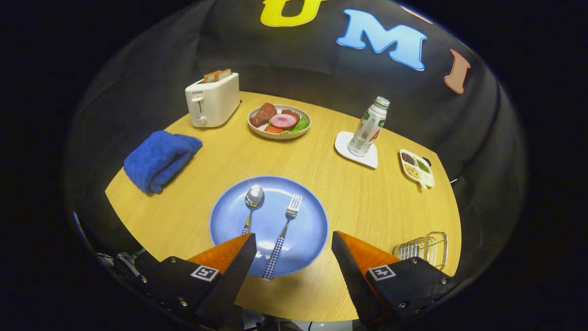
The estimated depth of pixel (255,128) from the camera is 43.7cm.
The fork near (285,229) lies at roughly 25.4cm from the camera.
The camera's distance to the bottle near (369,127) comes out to 36.6cm.
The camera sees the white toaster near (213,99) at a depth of 36.9cm.
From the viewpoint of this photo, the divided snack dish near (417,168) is 42.9cm away.
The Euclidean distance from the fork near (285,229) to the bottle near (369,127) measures 34.1cm.
